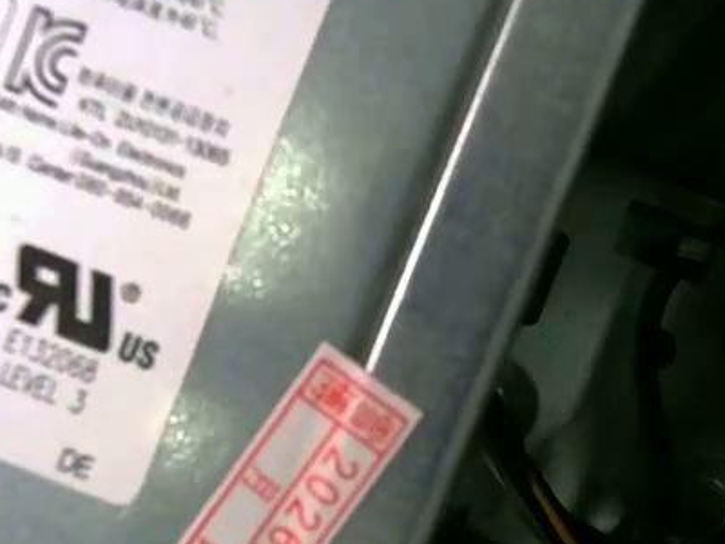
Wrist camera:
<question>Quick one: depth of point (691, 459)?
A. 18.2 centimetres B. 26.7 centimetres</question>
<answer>A.</answer>
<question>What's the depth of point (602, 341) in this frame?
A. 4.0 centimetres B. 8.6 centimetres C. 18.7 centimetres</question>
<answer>C.</answer>
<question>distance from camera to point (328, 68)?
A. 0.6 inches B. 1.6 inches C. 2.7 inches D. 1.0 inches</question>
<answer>B.</answer>
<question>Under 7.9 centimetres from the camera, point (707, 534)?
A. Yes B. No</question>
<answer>B.</answer>
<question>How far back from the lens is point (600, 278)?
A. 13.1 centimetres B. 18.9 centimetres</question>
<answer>B.</answer>
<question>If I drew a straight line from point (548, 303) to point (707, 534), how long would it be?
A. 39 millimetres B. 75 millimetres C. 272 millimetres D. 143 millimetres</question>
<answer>B.</answer>
